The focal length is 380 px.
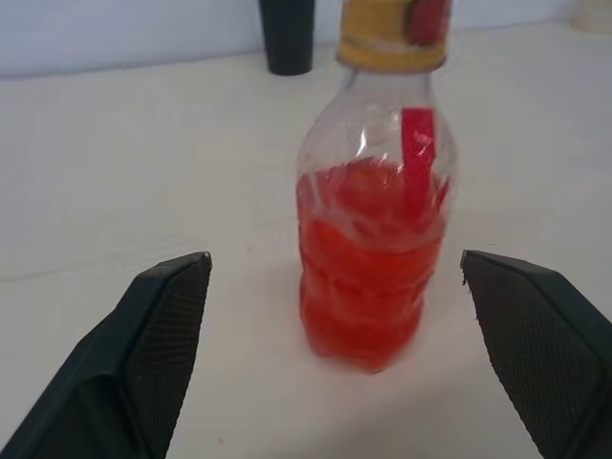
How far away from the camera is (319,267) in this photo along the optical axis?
0.490 feet

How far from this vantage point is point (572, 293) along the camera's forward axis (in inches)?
2.76

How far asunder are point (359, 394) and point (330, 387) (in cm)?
1.3

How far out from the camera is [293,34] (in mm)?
422

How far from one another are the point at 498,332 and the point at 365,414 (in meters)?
0.087

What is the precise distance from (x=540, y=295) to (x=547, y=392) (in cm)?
1.8

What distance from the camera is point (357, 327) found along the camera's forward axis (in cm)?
15.9

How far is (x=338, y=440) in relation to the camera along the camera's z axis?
146mm

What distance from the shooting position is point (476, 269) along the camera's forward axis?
0.096m

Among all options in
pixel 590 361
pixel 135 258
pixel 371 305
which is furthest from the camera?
pixel 135 258

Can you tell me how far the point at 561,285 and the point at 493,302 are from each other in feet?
0.058

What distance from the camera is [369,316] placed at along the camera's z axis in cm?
15.5

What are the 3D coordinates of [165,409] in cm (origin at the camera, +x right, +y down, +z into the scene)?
(-2.6, 3.4, 7.1)

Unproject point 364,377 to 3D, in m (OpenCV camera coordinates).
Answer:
(0.027, 0.064, 0.166)

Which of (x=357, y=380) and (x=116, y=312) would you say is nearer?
(x=116, y=312)

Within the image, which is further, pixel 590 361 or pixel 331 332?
pixel 331 332

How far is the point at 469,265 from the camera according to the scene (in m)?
0.100
